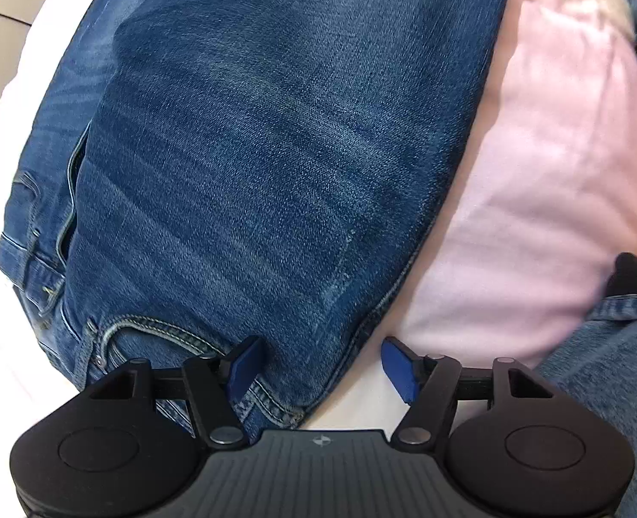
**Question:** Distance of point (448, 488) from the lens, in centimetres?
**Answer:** 4.2 cm

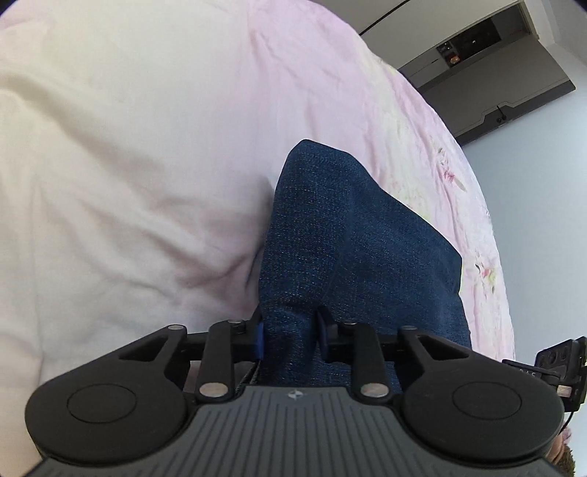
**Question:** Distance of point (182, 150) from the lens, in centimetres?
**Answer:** 15.9 cm

